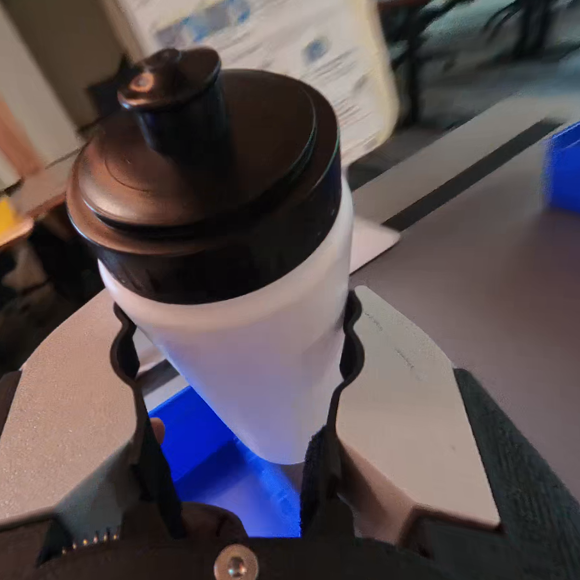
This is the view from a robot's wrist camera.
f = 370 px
- How far is the spot at (282, 402) from me, looking through this camera? Answer in metres.
- 0.123 m.
- Say the depth of the spot at (193, 443). Answer in metres.
- 0.402 m.
- Find the distance between the spot at (182, 36) and the spot at (481, 281). Answer in metres.
- 0.486 m.
- what is distance of the spot at (527, 82) to the camera
Answer in metres.
- 2.798 m.
- Is the spot at (481, 281) nearer the camera than the spot at (223, 123) is? Answer yes or no.
- No.
